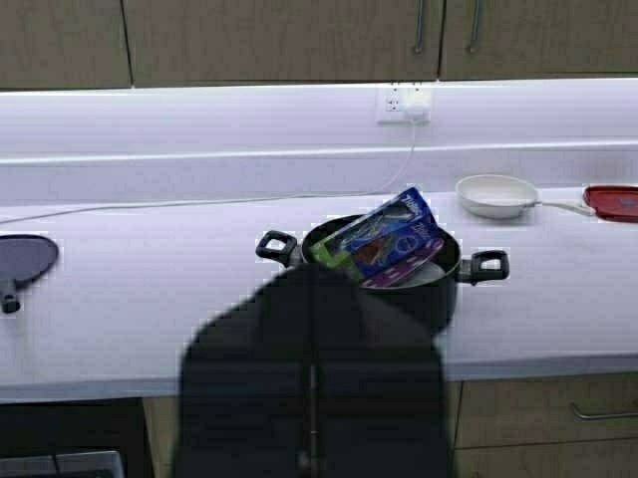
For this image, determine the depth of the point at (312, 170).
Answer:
1276 mm
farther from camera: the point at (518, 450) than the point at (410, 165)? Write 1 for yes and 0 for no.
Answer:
0
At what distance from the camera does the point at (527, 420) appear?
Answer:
873 mm
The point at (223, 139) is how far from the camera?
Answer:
1247 mm
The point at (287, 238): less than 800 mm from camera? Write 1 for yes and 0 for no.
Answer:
0
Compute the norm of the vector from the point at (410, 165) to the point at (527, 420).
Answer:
582 mm
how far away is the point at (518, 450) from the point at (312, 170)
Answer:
641 mm
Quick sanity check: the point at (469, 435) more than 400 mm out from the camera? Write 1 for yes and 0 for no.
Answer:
1
